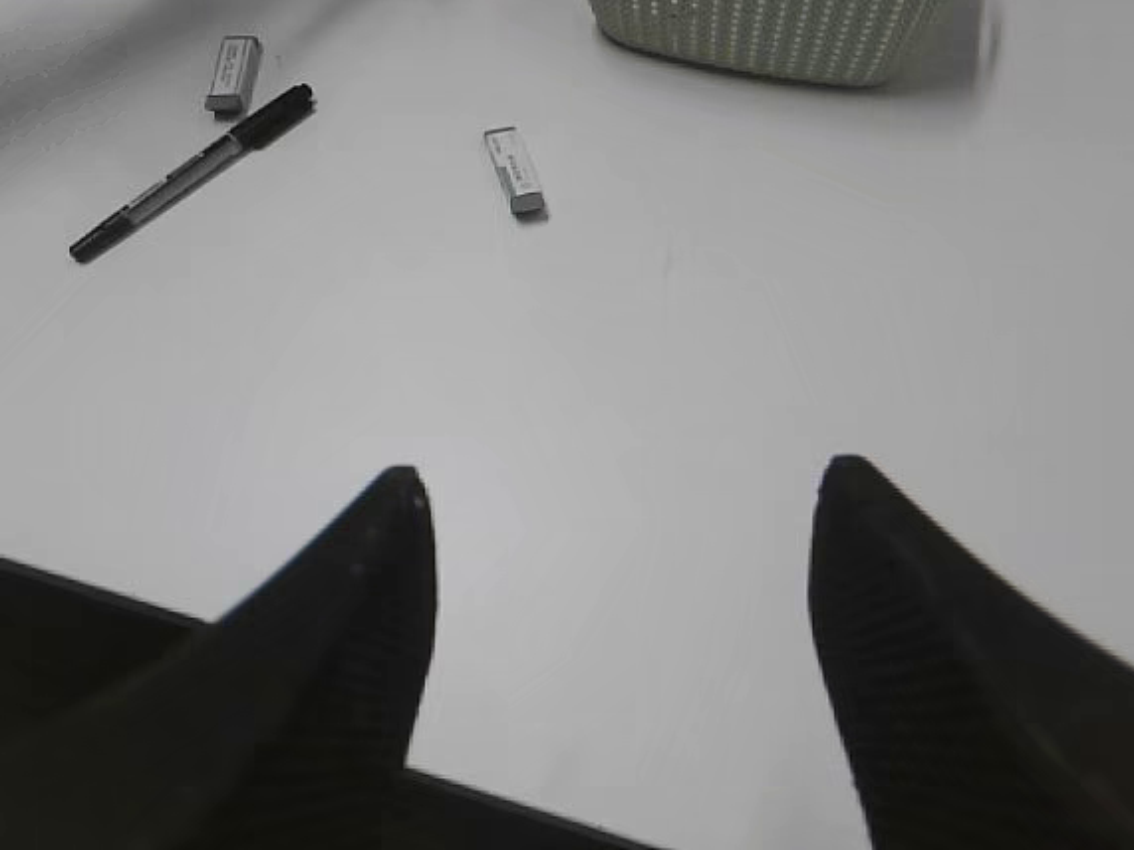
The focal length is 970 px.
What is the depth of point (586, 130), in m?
0.495
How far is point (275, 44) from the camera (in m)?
0.523
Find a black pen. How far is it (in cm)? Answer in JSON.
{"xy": [263, 126], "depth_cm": 47.3}
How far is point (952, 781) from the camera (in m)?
0.079
